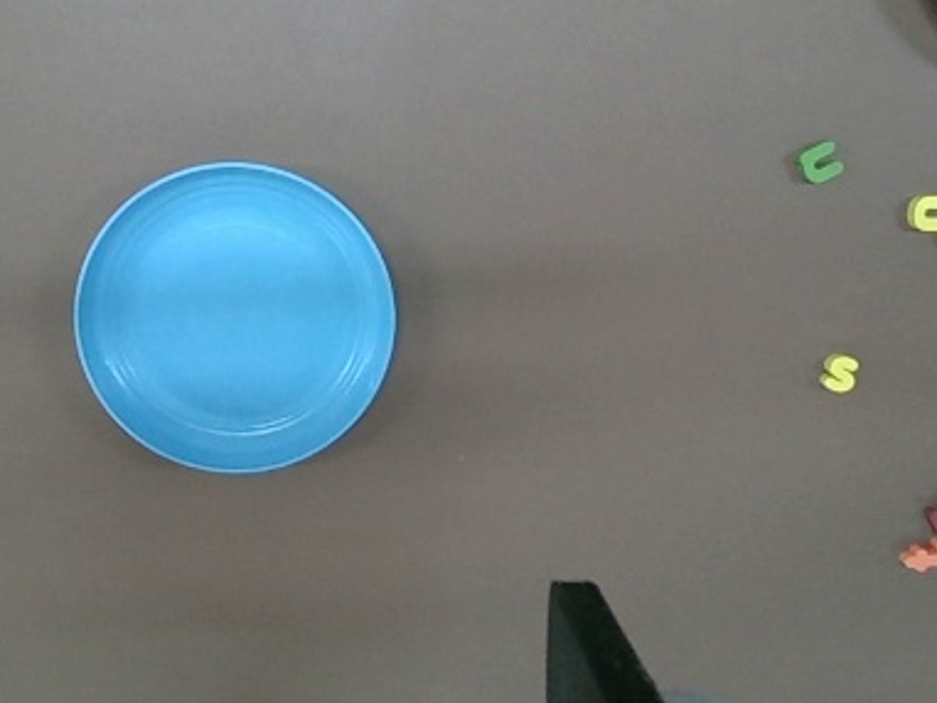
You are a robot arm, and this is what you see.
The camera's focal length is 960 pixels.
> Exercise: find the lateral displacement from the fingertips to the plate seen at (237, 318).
Estimate: 49 millimetres to the left.
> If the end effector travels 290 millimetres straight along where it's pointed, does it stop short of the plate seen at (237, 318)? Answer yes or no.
Yes
